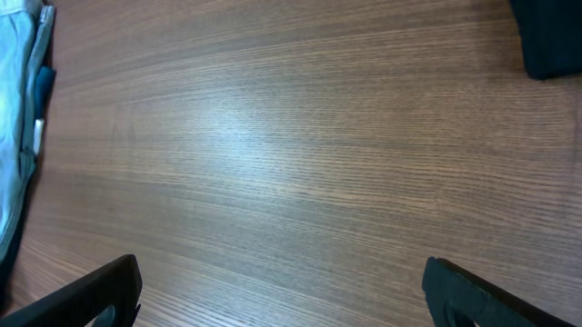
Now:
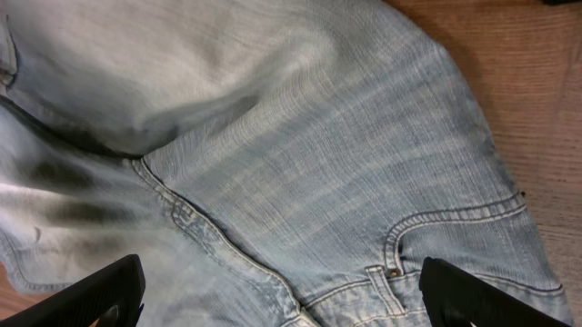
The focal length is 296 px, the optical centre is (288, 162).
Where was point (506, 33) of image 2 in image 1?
[516, 98]
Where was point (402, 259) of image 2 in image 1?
hidden
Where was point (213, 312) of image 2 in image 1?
out of view
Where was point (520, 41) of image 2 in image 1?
[529, 104]
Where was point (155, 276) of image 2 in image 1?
[185, 303]
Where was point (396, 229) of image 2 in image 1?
hidden
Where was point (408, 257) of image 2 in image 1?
hidden
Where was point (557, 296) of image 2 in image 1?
out of view
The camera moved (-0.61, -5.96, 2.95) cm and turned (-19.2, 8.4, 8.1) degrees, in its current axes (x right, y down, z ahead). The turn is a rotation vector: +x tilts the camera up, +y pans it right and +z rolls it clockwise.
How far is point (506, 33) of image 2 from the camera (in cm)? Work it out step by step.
In image 1: (516, 98)
Lens distortion: small
With the camera's turn undone = (516, 98) rotated by (19.2, -8.4, -8.1) degrees = (463, -38)
Shift in y = -38 - 33 = -71 px
Pixels from centre = -38 - 162 = -200 px
Depth = (focal length * move down - pixels from centre * move ahead) / shift = (296 * (-5.96) - (-200) * 2.95) / (-71) = (-1764.16 - (-590)) / (-71) = -1174.16 / (-71) = 16.5 cm
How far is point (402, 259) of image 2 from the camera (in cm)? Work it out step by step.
In image 1: hidden, so can't triangulate
Depth by eye: about 22.4 cm
